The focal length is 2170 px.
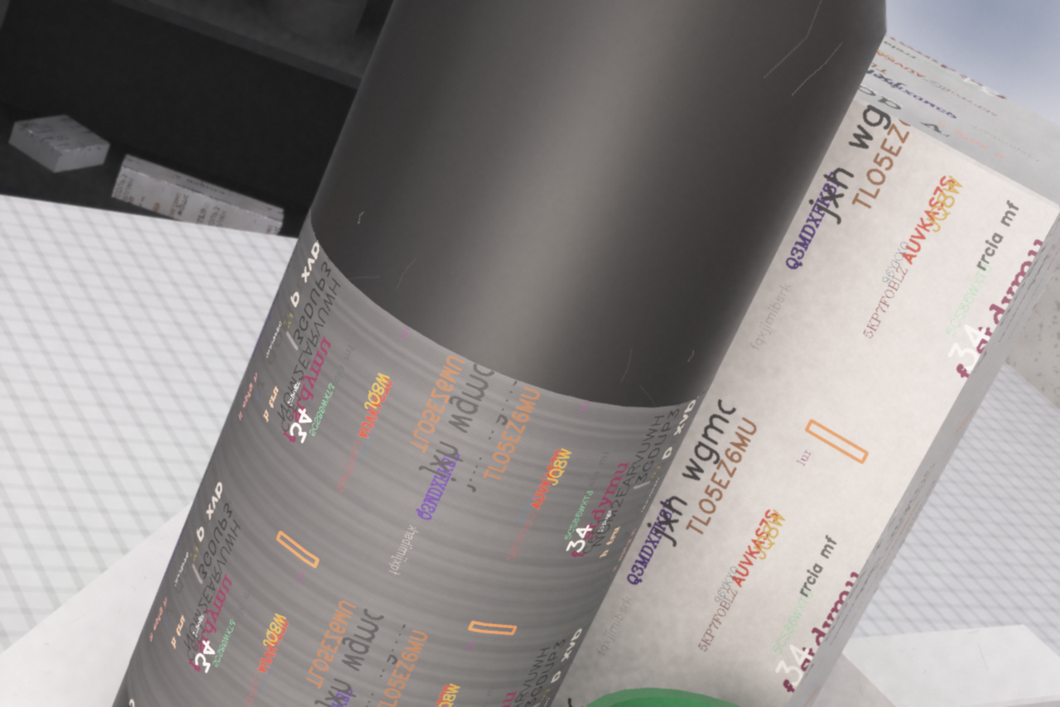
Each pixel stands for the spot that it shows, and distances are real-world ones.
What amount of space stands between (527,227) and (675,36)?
0.043 m

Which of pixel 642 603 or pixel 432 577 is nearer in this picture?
pixel 432 577

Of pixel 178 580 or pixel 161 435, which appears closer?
pixel 178 580

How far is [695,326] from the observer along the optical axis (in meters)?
0.405

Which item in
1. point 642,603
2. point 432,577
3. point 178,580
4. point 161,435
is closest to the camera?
point 432,577

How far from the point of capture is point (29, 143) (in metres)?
2.458

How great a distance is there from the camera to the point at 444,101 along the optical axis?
0.388 m

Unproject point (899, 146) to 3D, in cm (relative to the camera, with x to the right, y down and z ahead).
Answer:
(7.8, -4.4, 45.7)

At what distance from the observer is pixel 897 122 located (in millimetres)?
456

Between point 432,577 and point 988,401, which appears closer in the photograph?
point 432,577

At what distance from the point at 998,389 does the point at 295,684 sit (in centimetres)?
145.6

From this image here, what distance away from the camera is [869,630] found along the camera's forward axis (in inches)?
52.39

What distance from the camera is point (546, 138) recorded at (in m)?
0.380

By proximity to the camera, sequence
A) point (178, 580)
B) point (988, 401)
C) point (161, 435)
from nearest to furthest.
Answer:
point (178, 580) < point (161, 435) < point (988, 401)

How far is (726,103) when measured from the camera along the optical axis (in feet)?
1.240

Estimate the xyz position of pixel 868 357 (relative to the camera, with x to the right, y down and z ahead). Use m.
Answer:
(0.073, 0.001, 0.470)

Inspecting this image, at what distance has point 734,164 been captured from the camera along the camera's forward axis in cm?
38.6

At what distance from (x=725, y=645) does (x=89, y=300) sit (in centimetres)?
86.3

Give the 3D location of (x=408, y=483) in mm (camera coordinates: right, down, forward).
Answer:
(-23, 24, 408)

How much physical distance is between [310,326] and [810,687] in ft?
0.606

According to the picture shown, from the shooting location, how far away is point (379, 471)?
0.409 meters

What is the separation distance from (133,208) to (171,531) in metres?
1.893
